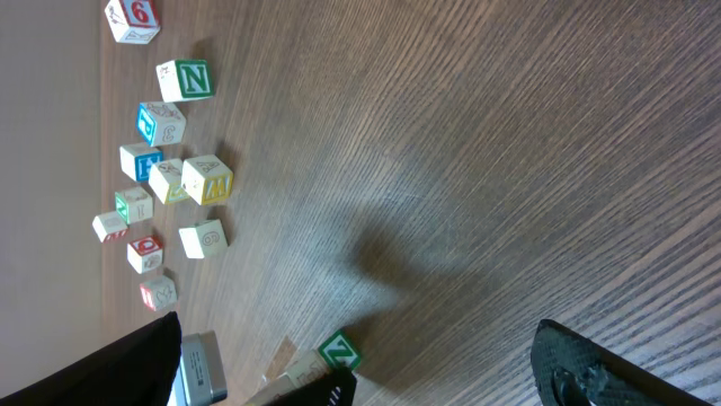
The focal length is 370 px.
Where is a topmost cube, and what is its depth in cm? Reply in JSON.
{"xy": [136, 33], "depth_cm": 32.5}
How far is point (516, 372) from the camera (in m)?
0.213
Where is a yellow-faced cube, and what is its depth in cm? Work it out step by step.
Pixel: (206, 181)
Opposite edges: (182, 184), (232, 174)
Size in the image = sqrt((232 - 182)^2 + (184 - 174)^2) = 51 px
Real size ≈ 4.5 cm
Distance = focal length * real size / size in the image = 370 * 4.5 / 51 = 32.6 cm
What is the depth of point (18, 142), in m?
0.420
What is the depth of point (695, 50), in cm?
13.4
